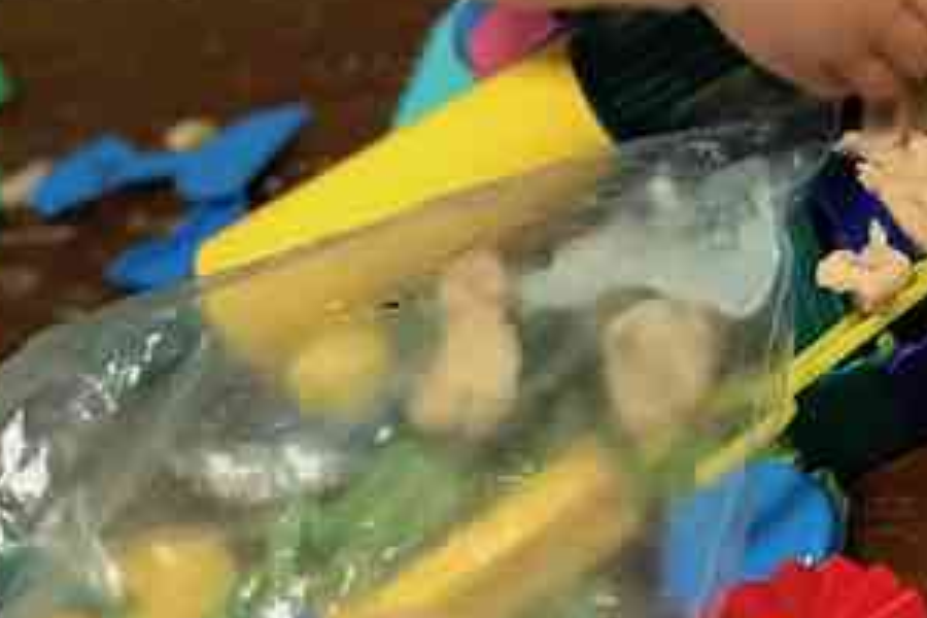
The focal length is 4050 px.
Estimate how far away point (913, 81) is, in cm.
107.0
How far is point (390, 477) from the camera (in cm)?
103.4
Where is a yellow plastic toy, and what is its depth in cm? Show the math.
Location: (393, 190)
Endpoints: (211, 319), (588, 112)
Apparent span = √((588 - 211)² + (319 - 112)²) = 430 px
Actual span ≈ 11.6 cm
Depth = focal length × actual span / apparent span = 4050 × 11.6 / 430 = 109.3 cm
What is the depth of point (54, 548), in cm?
104.3
